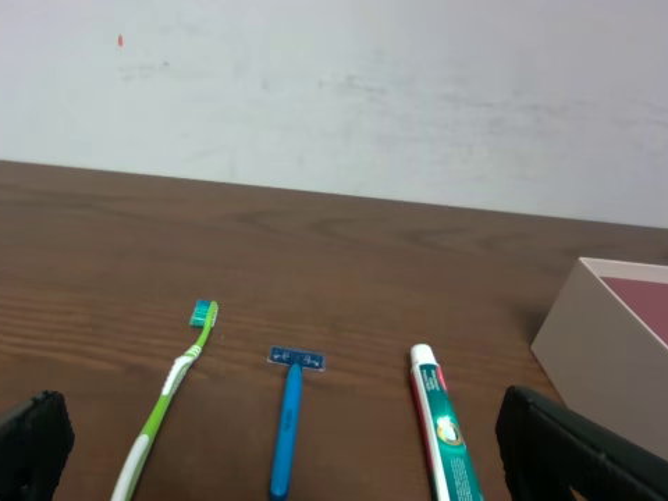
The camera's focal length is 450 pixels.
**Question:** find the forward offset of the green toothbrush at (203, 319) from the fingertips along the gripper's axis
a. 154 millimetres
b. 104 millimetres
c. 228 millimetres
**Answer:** c

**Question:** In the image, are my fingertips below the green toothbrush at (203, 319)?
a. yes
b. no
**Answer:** a

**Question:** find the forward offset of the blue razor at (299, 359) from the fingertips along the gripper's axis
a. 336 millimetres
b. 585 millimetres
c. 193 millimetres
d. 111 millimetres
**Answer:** c

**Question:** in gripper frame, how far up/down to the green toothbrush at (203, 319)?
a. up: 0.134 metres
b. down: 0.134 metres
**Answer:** b

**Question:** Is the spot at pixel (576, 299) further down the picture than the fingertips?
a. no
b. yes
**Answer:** a

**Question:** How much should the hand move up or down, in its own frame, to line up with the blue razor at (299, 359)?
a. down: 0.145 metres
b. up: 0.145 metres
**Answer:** a

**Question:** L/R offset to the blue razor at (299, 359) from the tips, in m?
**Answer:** Right: 0.019 metres.

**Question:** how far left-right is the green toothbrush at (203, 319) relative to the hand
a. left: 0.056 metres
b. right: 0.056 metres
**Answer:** a

